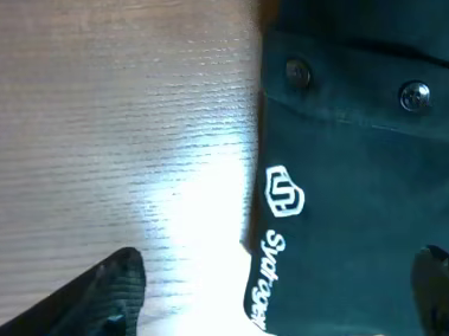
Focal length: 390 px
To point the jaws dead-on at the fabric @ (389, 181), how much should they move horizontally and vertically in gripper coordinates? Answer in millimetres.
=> You'd move 50mm to the right and 25mm down.
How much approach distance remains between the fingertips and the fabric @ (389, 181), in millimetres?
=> About 76mm along the axis.
